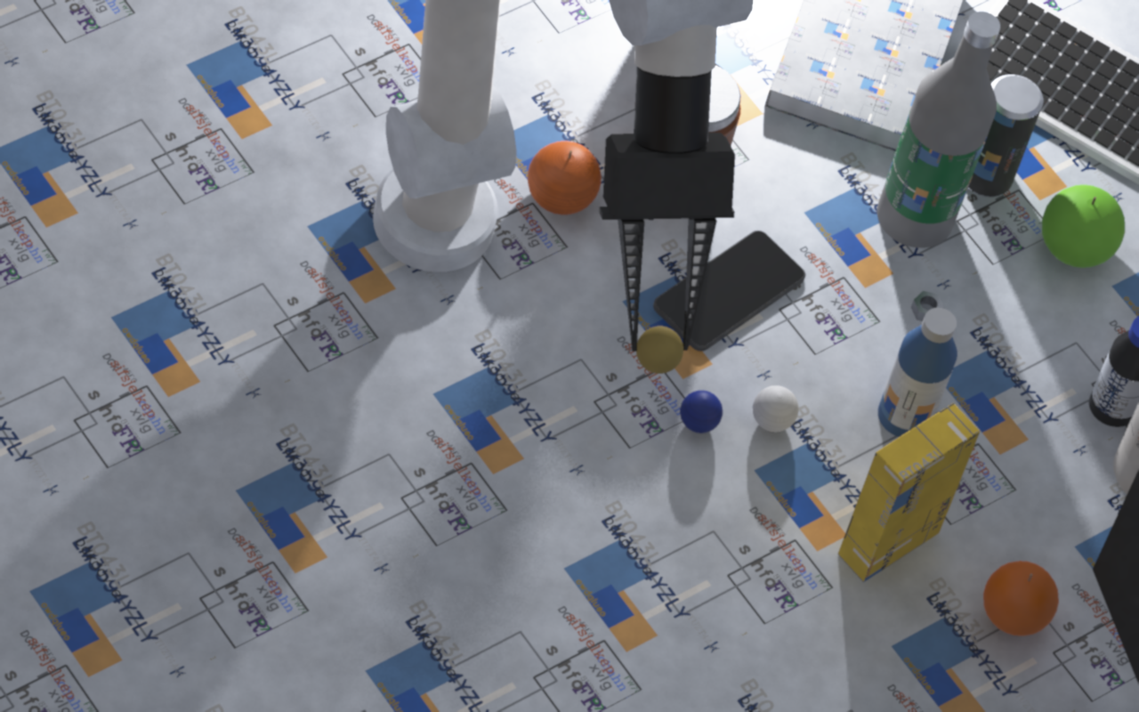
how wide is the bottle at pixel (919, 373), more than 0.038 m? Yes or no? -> yes
